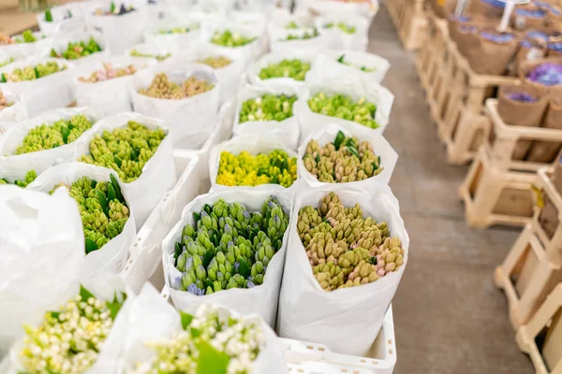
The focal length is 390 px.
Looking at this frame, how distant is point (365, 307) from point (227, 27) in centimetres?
246

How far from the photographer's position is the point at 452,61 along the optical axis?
10.3ft

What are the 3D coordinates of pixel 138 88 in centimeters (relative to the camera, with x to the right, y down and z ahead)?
(-70, -49, 192)

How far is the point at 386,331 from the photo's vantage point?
3.66 feet

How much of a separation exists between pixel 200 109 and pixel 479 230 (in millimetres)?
1844

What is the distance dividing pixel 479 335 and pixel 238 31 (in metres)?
2.43

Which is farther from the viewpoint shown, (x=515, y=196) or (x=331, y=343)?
(x=515, y=196)

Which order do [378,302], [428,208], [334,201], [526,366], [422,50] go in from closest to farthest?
1. [378,302]
2. [334,201]
3. [526,366]
4. [428,208]
5. [422,50]

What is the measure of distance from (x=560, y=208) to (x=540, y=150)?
0.70 m

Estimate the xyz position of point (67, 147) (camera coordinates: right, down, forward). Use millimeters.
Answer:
(-779, -146, 1425)

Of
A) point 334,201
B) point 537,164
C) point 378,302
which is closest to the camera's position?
point 378,302

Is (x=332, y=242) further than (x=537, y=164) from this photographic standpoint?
No

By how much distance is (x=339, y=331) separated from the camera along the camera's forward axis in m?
1.04

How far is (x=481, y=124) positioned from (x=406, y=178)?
642 mm

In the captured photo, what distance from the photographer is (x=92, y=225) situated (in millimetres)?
1179

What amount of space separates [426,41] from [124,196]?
396 centimetres

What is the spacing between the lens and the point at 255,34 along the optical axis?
277cm

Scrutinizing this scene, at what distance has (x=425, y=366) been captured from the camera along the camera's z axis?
1.69 meters

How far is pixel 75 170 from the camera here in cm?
132

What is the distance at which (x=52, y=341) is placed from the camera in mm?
755

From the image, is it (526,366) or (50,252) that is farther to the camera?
(526,366)

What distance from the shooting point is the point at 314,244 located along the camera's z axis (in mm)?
1070

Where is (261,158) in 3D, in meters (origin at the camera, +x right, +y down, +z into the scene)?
(-0.08, -0.11, 1.56)
